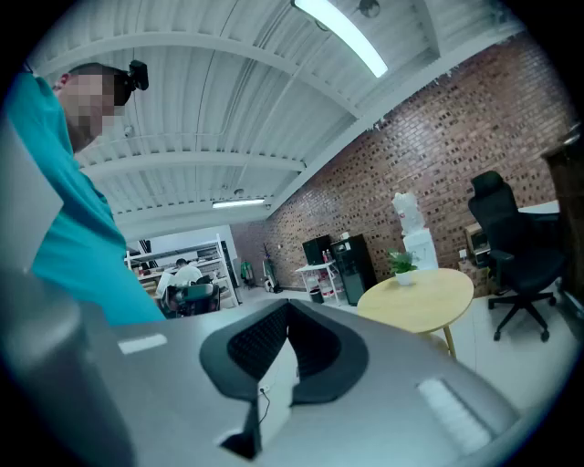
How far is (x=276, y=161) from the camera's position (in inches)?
102.37

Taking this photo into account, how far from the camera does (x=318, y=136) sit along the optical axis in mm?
2371

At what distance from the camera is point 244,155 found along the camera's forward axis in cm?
225.4

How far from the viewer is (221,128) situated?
161.2 centimetres

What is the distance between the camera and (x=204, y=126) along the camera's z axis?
1476 mm

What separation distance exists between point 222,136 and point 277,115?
91.3 cm

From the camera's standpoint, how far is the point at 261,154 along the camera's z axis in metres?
2.474

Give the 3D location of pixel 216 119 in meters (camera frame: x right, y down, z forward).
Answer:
(-1.026, -1.533, 1.461)

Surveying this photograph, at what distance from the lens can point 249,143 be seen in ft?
6.855

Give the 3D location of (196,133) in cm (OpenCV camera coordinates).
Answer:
(-134.8, -139.0, 149.7)

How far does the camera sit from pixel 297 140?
7.697ft

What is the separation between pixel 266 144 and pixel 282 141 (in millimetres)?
292

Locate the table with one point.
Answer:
(429, 298)

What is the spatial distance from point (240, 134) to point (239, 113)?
0.378 meters
